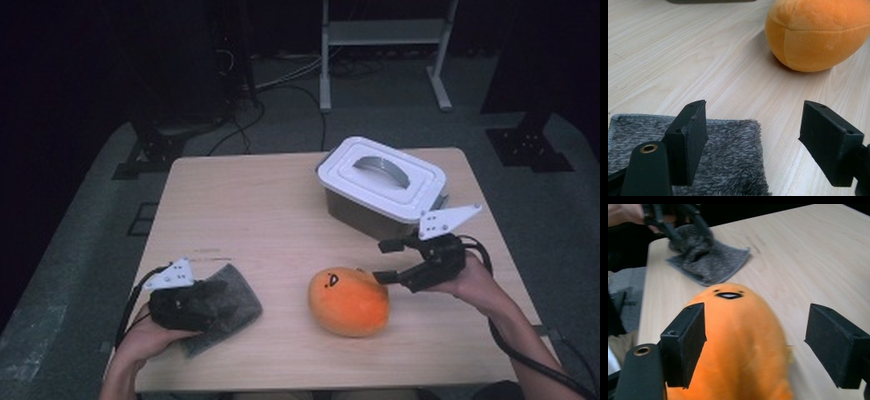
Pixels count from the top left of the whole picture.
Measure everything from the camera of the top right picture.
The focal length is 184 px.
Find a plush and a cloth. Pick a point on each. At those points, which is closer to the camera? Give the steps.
Plush: pixel (817, 34), depth ≈ 19.7 cm
Cloth: pixel (728, 161), depth ≈ 14.4 cm
Depths: 14.4 < 19.7
Closer to the camera: cloth
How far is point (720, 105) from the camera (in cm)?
20.9
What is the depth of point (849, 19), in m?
0.192
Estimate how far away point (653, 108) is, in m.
0.194
